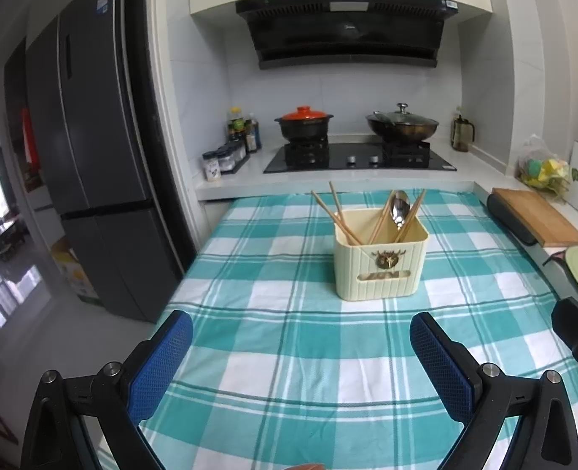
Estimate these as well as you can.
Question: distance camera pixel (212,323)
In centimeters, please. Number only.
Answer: 44.4

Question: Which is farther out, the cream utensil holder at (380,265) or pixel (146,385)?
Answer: cream utensil holder at (380,265)

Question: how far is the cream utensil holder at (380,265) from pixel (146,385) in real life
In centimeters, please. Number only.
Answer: 38.8

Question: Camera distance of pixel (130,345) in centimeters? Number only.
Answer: 122.8

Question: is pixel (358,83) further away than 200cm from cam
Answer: no

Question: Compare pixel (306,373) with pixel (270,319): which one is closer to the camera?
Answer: pixel (306,373)

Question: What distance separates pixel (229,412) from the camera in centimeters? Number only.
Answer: 29.4

